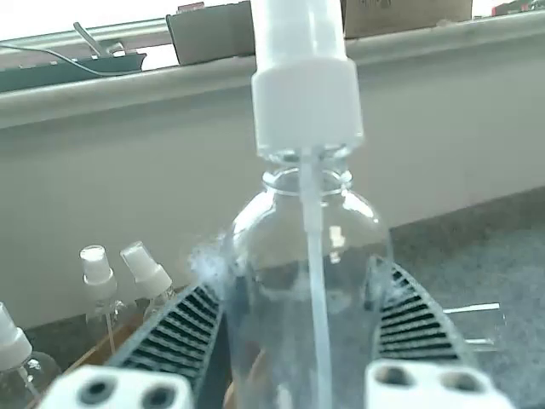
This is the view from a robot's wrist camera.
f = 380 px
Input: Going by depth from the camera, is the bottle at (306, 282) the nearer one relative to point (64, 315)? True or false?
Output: true
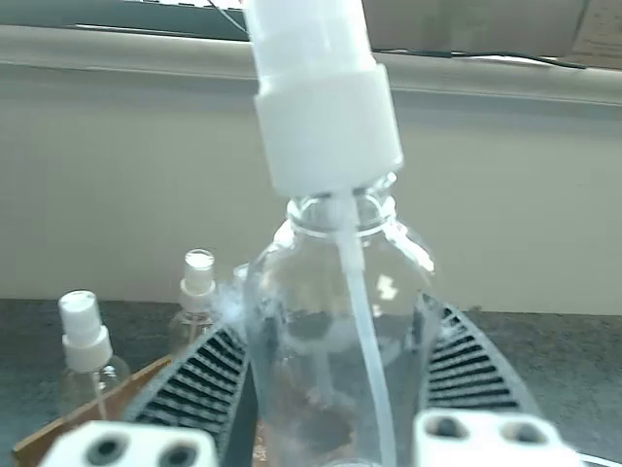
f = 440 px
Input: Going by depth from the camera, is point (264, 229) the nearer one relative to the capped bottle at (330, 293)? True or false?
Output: false
